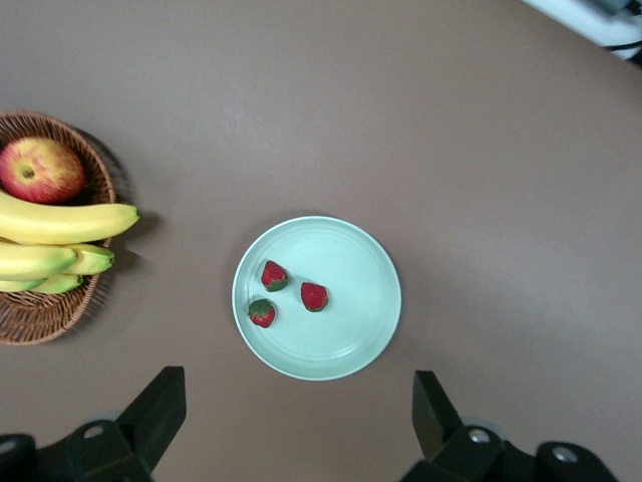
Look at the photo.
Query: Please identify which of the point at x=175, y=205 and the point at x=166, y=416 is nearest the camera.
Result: The point at x=166, y=416.
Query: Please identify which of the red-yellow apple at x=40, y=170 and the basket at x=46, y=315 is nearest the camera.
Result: The red-yellow apple.
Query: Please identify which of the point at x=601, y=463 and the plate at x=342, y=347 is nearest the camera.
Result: The point at x=601, y=463.
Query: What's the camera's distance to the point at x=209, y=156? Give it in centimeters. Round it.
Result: 46 centimetres.
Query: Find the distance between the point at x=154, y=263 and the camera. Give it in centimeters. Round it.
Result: 48 centimetres.
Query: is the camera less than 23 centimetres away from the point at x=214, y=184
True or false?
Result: False.
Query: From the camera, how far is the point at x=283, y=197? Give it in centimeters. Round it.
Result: 47 centimetres.
